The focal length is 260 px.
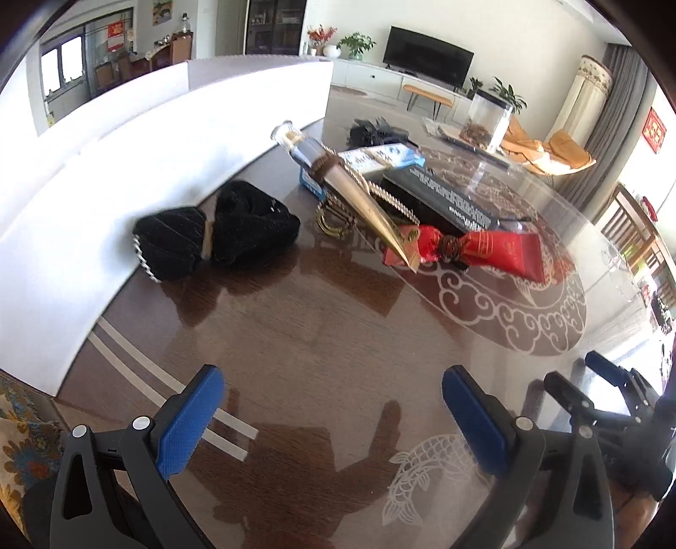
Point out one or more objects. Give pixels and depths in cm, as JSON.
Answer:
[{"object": "black pouch", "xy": [215, 230], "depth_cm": 14.2}, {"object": "gold tube", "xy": [363, 198], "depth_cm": 15.5}]

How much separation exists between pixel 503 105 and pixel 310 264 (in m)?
0.484

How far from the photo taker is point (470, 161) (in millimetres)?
357

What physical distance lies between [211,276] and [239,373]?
2.76 inches

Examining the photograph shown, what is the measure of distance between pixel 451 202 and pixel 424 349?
12.6cm

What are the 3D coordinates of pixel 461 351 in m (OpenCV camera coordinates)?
(0.088, 0.039, 0.158)

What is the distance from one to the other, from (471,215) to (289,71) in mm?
234

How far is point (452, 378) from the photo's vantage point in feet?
0.328

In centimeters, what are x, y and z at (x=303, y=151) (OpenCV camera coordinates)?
(-1.8, -9.6, 15.6)

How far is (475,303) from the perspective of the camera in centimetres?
18.3

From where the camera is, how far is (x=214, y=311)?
0.149 metres

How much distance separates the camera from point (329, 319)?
6.20 inches

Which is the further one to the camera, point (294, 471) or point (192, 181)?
point (192, 181)

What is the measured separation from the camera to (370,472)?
111 millimetres

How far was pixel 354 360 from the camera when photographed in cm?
14.5

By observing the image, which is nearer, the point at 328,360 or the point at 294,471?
the point at 294,471

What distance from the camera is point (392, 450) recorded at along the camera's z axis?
11.9 cm

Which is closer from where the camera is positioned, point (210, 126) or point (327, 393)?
point (327, 393)
